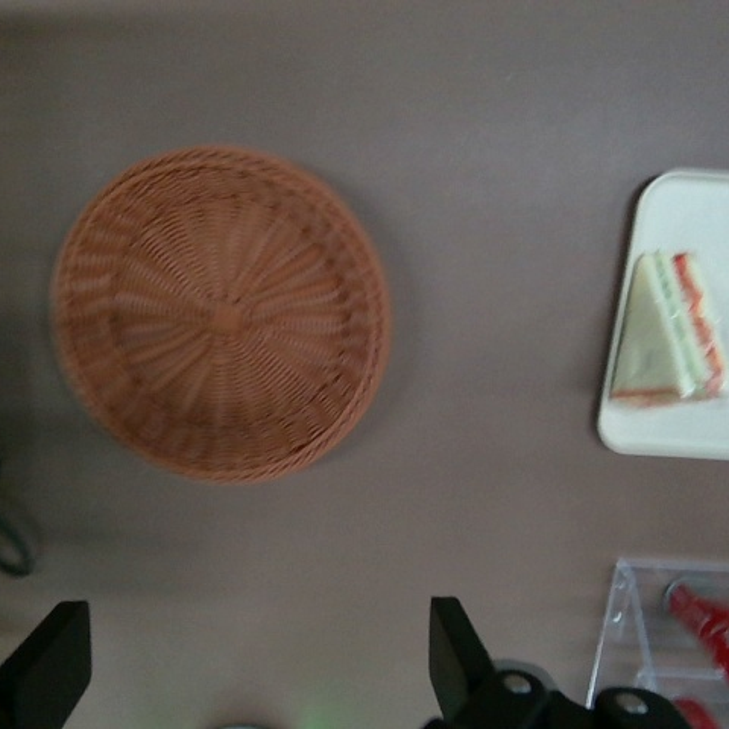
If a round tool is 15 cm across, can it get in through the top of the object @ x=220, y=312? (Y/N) Y
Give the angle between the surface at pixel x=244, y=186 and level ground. 53 deg
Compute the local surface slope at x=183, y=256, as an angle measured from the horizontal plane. 3 deg
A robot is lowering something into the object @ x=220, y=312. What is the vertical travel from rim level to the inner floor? 4 cm
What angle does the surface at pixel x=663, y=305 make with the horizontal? 13 deg
